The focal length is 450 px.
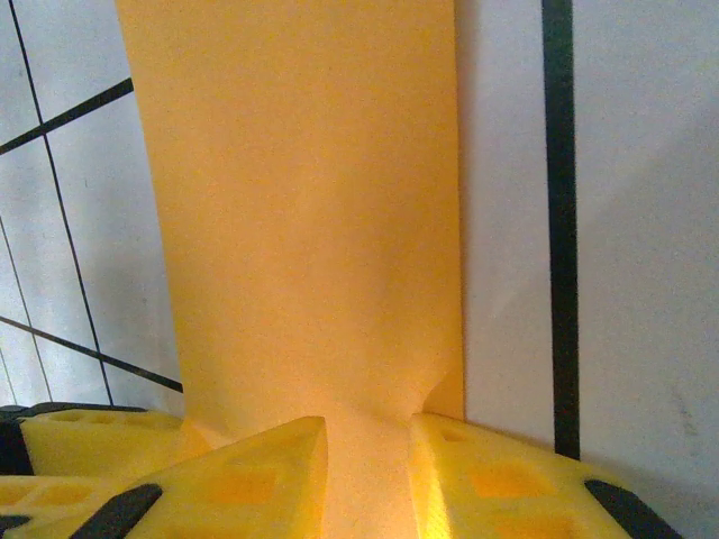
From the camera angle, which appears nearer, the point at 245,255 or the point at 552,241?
the point at 552,241

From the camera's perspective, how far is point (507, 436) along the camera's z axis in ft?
0.262

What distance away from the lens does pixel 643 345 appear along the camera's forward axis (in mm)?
63

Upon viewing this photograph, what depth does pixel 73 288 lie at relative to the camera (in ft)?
0.663

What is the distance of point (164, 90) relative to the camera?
0.394ft

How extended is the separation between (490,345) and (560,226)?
24mm

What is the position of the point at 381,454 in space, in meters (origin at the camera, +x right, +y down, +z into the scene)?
(0.005, 0.041, 0.101)

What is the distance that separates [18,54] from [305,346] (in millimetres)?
178

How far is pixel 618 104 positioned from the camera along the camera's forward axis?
5.8 centimetres

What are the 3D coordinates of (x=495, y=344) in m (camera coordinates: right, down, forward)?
(0.024, 0.012, 0.077)

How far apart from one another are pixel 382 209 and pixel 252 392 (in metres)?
0.072

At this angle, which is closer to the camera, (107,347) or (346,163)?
(346,163)

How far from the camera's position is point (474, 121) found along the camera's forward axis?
0.070 m

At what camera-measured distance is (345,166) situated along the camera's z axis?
0.290ft

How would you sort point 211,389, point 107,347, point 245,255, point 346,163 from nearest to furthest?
point 346,163 → point 245,255 → point 211,389 → point 107,347

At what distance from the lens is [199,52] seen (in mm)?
107

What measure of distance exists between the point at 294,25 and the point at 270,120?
2.0 cm

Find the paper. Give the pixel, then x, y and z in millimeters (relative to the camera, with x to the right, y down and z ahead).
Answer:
(305, 202), at (-12, -16, 97)
